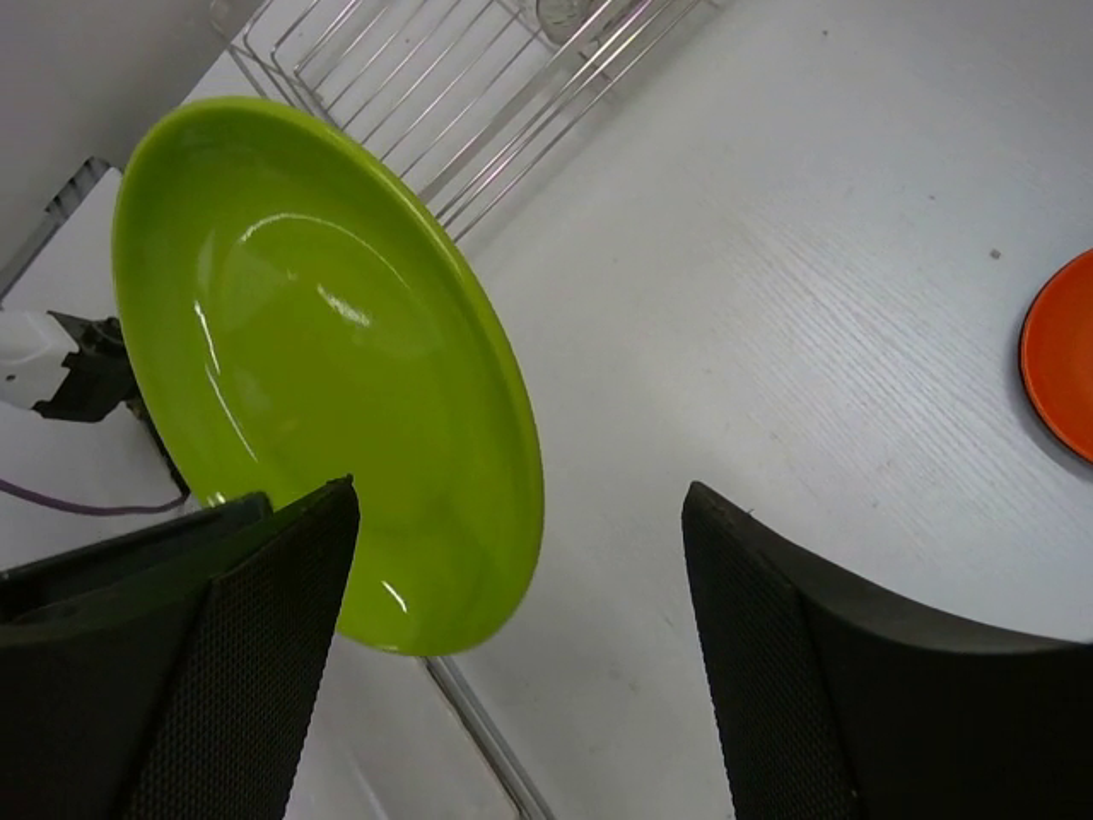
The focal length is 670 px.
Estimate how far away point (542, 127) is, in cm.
56.4
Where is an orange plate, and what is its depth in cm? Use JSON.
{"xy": [1056, 337], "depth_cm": 40.0}
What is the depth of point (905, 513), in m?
0.426
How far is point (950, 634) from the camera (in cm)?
6.8
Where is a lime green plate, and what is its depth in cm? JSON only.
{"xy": [316, 340], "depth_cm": 19.4}
